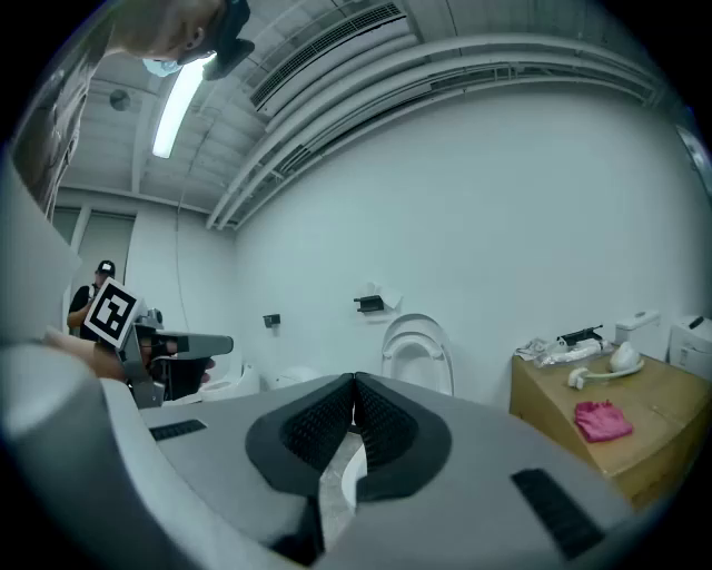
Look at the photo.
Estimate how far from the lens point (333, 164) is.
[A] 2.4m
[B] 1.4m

B

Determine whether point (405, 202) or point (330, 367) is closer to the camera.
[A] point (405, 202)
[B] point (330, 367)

A

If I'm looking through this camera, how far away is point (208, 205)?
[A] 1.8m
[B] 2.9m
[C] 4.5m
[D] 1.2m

A

